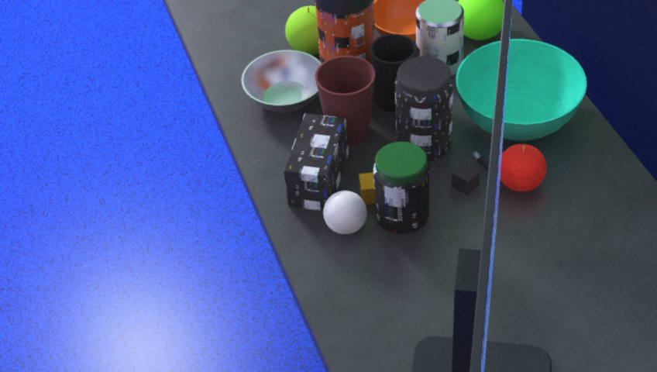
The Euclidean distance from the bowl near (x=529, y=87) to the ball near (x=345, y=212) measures 0.4 meters.
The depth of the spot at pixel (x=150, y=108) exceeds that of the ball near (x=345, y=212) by 1.3 meters.
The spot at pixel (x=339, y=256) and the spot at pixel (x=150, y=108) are 1.4 meters apart.
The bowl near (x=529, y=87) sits 1.7 meters from the camera.
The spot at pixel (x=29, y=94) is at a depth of 2.9 meters.
